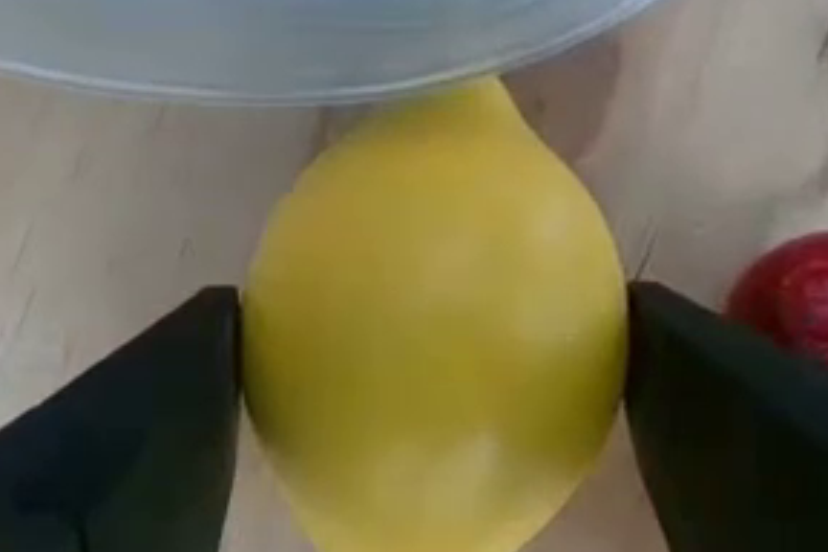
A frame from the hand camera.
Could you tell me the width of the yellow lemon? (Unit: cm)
I'd put it at 4.1 cm.
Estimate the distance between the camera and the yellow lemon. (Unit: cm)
9.0 cm.
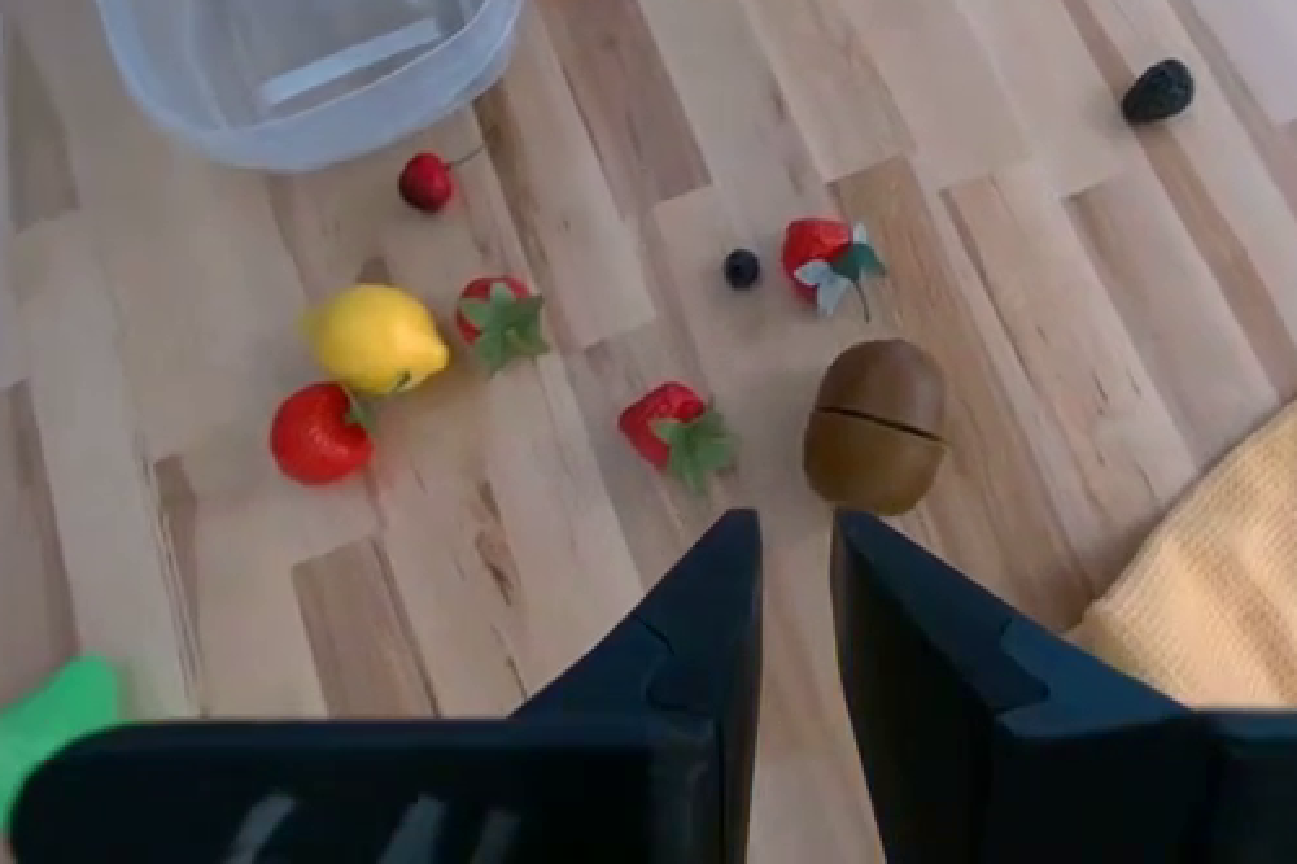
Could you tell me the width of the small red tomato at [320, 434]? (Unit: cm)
I'd put it at 3.6 cm.
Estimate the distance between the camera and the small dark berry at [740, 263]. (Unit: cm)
34.8 cm.
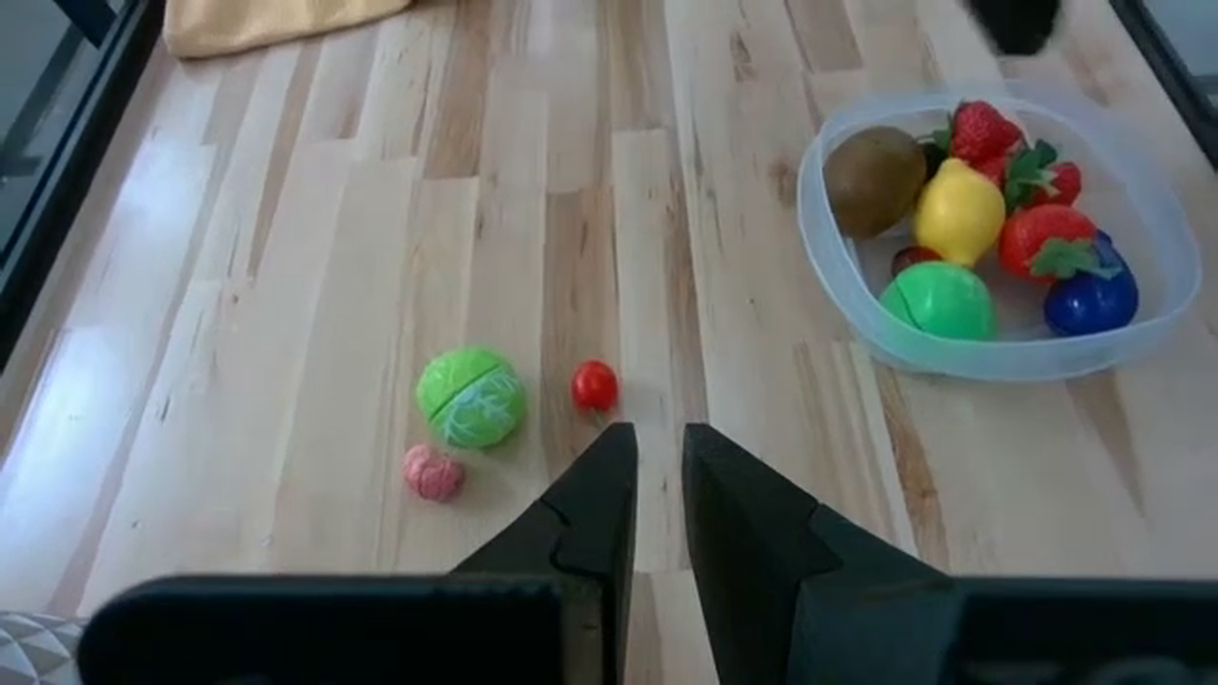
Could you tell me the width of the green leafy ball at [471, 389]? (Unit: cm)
I'd put it at 4.5 cm.
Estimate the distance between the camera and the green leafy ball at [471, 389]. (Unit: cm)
28.0 cm.
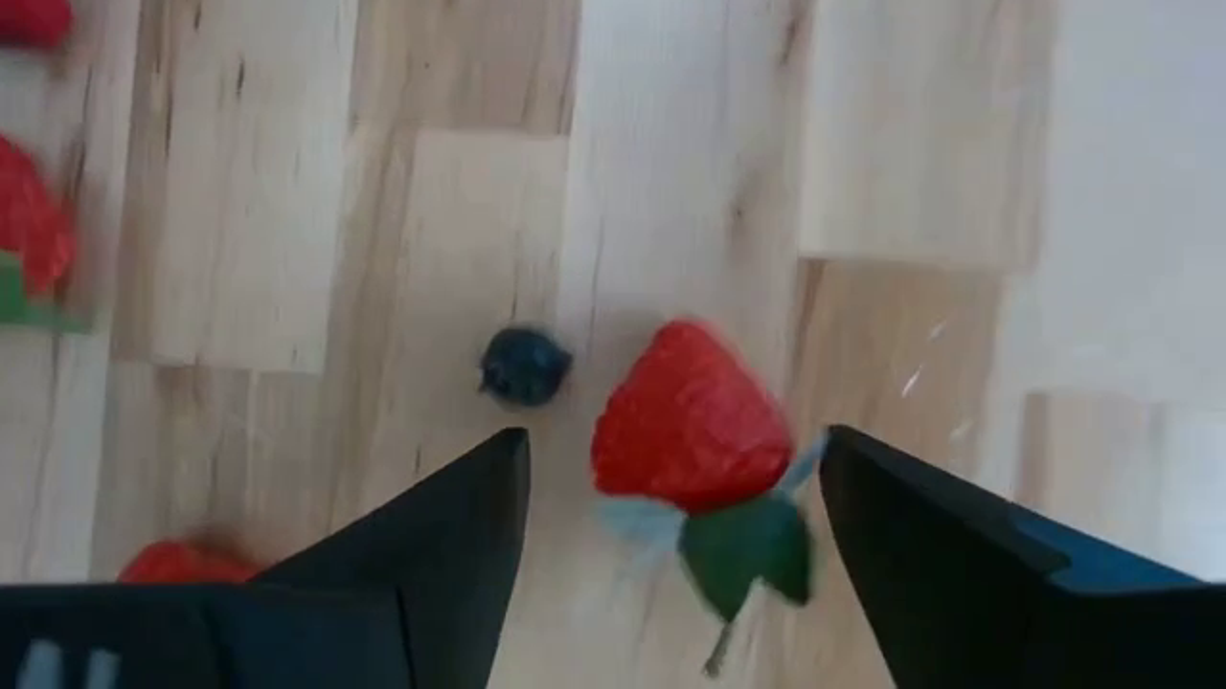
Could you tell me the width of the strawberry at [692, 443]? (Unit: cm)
I'd put it at 2.7 cm.
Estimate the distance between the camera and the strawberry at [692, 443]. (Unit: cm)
8.8 cm.
